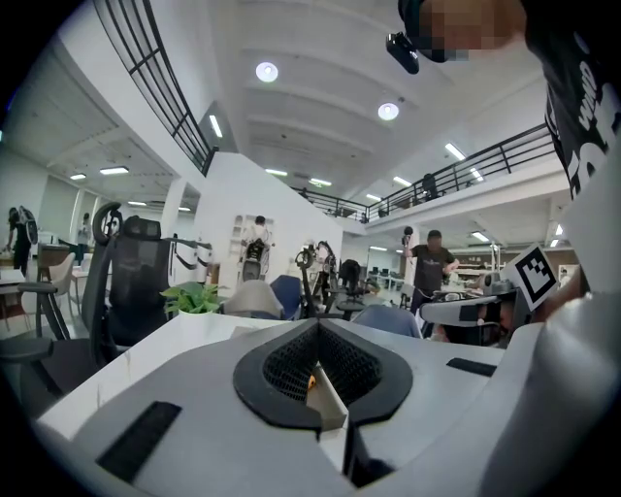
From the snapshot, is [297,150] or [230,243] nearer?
[230,243]

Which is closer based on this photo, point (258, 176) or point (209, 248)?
point (209, 248)

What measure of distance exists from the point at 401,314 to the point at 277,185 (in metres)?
3.846

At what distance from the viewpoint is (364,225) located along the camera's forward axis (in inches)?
237.83

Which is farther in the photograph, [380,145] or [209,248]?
[380,145]

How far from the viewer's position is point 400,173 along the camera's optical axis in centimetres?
568.2

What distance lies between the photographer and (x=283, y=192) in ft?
12.097

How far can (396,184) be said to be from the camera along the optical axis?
652.7cm

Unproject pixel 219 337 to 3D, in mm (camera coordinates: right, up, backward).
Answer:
(-316, -302, -399)

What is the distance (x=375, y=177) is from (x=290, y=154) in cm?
411.5

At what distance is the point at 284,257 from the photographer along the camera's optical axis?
3522mm

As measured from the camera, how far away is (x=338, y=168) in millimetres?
6697

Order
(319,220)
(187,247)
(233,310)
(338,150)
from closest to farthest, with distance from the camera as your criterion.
(233,310) → (187,247) → (319,220) → (338,150)

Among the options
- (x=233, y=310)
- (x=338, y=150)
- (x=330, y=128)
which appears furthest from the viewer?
(x=338, y=150)

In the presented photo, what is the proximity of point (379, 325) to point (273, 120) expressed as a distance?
261.11 inches

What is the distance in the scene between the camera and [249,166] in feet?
11.374

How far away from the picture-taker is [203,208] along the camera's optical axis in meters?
3.017

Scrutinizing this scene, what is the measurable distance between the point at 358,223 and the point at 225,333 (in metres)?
6.165

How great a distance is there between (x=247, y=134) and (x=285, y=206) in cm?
426.7

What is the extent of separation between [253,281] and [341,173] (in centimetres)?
734.3

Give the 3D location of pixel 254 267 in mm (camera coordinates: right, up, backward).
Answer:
(-1046, -347, -2486)

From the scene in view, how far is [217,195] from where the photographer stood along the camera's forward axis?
3144mm

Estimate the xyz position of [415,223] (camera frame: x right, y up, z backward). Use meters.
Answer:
(2.930, 0.697, -3.676)
